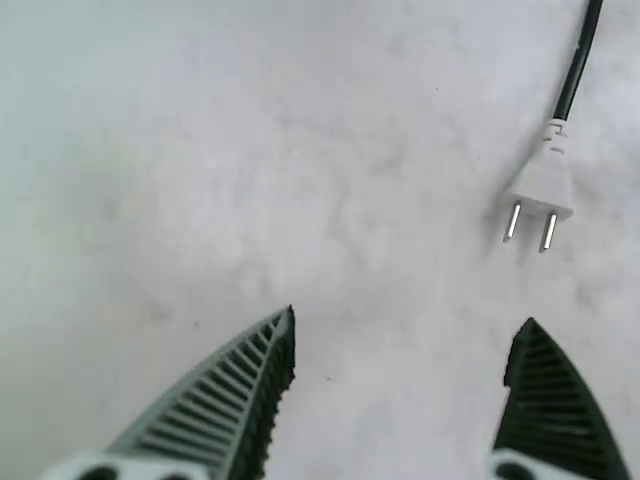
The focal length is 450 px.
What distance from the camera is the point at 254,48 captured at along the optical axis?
177 mm

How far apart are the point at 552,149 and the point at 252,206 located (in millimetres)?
105

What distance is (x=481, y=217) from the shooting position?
0.155 meters

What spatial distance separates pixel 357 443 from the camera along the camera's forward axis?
0.488ft

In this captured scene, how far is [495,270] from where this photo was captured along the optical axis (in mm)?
152

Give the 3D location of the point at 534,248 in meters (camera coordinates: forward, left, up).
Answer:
(0.152, -0.075, -0.005)

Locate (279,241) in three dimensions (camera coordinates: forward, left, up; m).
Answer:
(0.163, 0.011, -0.003)

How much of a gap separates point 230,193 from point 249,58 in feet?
0.176

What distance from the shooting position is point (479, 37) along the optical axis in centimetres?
16.5

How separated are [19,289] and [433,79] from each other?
173 millimetres

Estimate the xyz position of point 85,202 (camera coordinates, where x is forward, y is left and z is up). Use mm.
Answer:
(175, 86, 12)

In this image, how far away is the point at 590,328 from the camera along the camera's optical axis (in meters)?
0.146

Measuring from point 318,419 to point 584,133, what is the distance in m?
0.132

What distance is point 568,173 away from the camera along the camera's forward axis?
5.93 inches

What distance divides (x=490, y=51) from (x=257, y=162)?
0.093 meters

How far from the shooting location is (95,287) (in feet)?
0.554

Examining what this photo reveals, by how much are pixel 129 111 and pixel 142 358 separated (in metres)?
0.095

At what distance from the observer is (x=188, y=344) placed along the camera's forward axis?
161mm
